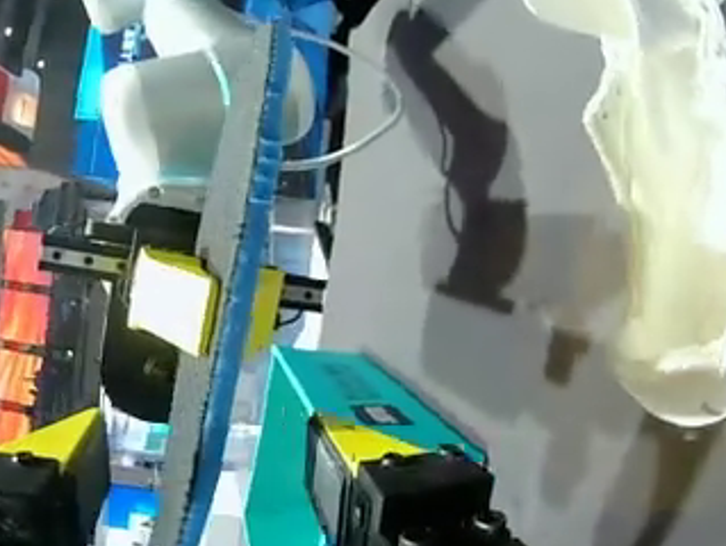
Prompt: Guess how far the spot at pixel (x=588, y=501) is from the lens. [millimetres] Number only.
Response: 287

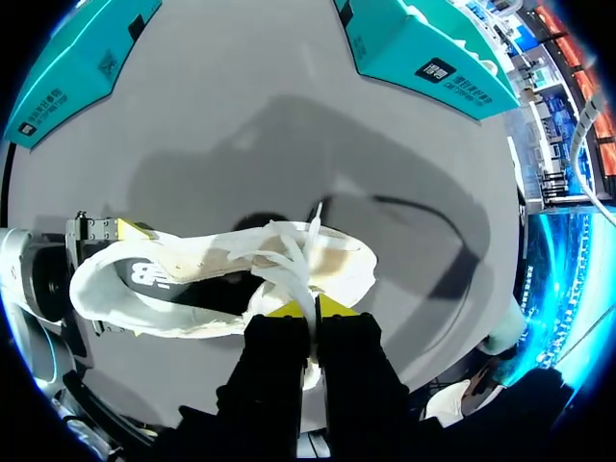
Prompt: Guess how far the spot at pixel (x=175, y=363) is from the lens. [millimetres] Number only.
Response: 179

